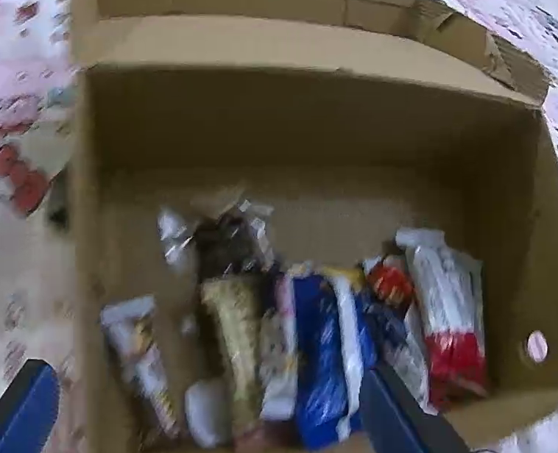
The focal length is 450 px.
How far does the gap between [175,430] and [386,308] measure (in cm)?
13.9

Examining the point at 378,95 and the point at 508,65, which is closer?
the point at 378,95

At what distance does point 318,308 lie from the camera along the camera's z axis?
246 millimetres

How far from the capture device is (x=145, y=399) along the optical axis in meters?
0.219

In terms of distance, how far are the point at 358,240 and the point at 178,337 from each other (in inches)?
5.27

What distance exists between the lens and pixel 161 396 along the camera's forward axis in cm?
22.5

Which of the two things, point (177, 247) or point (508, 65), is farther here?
point (508, 65)

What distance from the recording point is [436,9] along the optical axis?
0.358 metres

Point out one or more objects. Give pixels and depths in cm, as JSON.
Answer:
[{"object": "brown bar", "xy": [143, 373], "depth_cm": 22.1}, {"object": "open cardboard box", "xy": [557, 234], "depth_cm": 25.6}]

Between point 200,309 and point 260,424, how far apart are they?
0.075 metres

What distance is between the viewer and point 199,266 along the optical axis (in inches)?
10.27

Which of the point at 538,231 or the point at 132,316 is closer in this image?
the point at 132,316

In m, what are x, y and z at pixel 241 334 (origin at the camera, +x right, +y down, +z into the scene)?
(-0.019, 0.058, 0.236)

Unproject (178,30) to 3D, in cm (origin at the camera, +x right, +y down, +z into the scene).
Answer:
(-5.7, -11.9, 25.1)

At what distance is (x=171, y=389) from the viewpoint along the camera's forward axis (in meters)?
0.236

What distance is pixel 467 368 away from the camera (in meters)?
0.256

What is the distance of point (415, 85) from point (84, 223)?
0.177m

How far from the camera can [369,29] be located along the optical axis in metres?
0.381
